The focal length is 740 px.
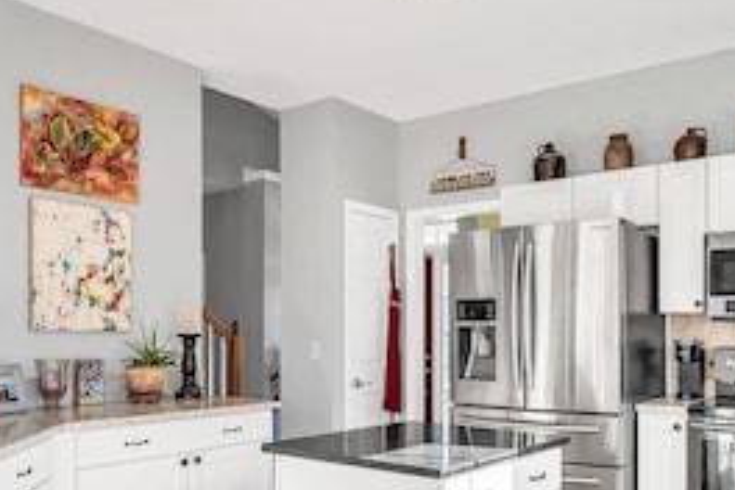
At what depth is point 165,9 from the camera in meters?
3.63

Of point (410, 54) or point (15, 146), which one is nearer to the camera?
point (15, 146)

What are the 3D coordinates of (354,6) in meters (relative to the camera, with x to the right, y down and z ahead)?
(-0.06, -1.06, 3.61)

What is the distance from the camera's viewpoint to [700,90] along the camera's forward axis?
414cm

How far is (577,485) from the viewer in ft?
11.6

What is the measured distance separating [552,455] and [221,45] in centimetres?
270

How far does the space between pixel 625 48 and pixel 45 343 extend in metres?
3.27

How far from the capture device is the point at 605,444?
3.47 metres

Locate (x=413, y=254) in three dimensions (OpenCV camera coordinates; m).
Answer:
(0.32, 0.10, 5.21)

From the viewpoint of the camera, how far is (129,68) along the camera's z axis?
13.1 ft

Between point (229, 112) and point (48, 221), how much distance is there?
118 inches

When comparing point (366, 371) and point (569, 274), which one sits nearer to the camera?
point (569, 274)

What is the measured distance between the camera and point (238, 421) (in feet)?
11.4

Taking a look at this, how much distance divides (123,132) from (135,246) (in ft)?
1.89

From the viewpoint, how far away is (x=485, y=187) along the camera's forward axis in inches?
193

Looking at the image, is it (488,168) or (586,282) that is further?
(488,168)

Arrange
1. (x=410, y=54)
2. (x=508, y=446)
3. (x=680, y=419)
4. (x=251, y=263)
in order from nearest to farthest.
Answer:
(x=508, y=446) → (x=680, y=419) → (x=410, y=54) → (x=251, y=263)

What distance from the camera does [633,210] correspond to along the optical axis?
3.94 meters

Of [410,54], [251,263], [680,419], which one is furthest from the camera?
[251,263]

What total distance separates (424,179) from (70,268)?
8.26ft

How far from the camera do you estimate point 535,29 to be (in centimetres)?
383

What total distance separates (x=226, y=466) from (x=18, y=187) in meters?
1.59

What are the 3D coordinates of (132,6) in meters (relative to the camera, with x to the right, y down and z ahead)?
(-1.08, -1.06, 3.60)
